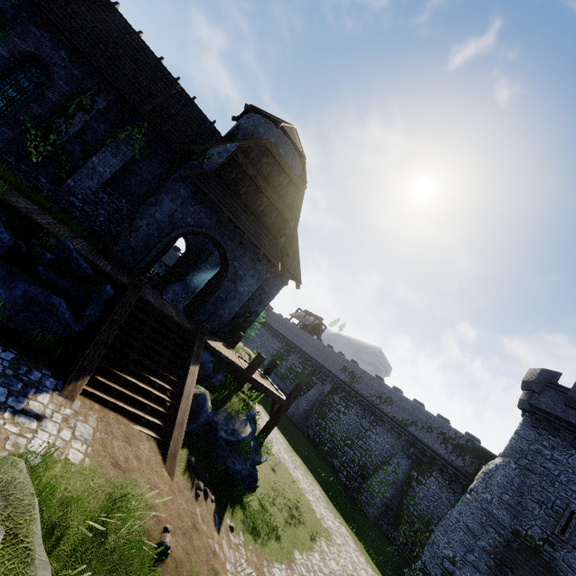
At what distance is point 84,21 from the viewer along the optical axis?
1255 centimetres

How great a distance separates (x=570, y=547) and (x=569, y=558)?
1.68ft

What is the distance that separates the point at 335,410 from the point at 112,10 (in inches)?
1461

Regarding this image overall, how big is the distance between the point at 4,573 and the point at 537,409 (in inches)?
1052

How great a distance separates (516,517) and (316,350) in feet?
88.0

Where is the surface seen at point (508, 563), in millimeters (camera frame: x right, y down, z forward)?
(12186, 15244, 15973)

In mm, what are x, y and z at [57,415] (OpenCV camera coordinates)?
(-4680, 2583, 5867)

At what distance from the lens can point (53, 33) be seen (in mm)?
12027

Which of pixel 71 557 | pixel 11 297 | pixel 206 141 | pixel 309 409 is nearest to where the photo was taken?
pixel 71 557

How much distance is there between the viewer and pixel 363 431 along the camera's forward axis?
3041cm

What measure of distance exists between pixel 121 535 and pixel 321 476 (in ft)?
71.3

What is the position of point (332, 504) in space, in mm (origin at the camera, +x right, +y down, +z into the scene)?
(3021, 14813, 19824)

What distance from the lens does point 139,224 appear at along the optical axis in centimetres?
1218

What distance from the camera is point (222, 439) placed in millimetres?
10925

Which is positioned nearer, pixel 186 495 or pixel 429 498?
pixel 186 495

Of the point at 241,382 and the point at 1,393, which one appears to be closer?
the point at 1,393

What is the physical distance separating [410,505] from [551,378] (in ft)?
48.4

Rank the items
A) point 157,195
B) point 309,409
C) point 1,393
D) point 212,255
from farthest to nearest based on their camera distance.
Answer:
1. point 309,409
2. point 212,255
3. point 157,195
4. point 1,393

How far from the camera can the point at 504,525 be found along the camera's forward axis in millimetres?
17474

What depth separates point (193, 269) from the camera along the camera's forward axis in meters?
23.6

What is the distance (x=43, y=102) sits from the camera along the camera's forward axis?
1231cm

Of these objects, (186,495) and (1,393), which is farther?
(186,495)

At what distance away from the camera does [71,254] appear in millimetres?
8388
